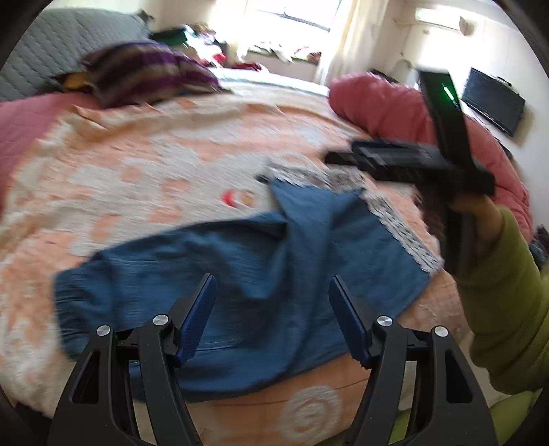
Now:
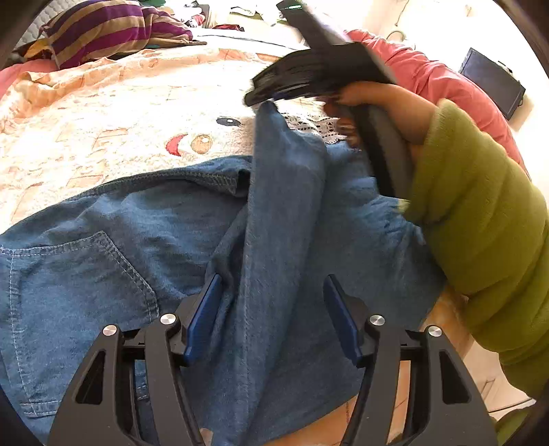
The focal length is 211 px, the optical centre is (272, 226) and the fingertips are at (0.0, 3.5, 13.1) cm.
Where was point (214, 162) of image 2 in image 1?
[263, 216]
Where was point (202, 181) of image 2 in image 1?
[256, 227]
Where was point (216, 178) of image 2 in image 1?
[266, 226]
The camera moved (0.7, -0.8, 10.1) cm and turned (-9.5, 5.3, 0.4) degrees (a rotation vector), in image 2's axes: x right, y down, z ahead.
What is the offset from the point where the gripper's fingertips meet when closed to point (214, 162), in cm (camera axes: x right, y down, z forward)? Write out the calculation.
Same point in image 1: (263, 216)
Lens distortion: too large to triangulate
Depth ~ 14.7 cm
Right of the camera ~ -4.3 cm
Down from the camera ~ -4.7 cm
Offset = (right, down, depth) - fingertips = (-4.3, -4.7, 14.7) - (0.0, 3.5, 13.1) = (-4.3, -8.2, 1.6) cm
Between the fingers? no
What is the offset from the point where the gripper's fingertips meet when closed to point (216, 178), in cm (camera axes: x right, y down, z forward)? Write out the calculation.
Same point in image 1: (266, 226)
Lens distortion: small
Corrected for the turn = (266, 226) rotated by (9.5, -5.3, -0.4) degrees = (246, 191)
Parallax in x = 246 - 216 = 30 px
Pixels from centre = 246 - 272 = -26 px
Depth = (focal length * move right - pixels from centre * move ahead) / parallax = (211 * 0.7 - (-26) * 10.1) / 30 = (147.7 - (-262.6)) / 30 = 410.3 / 30 = 13.7 cm
Right of the camera ~ -3.8 cm
Down from the camera ~ -3.2 cm
Offset = (right, down, depth) - fingertips = (-3.8, -3.2, 13.7) - (0.0, 3.5, 13.1) = (-3.8, -6.7, 0.6) cm
Between the fingers? no
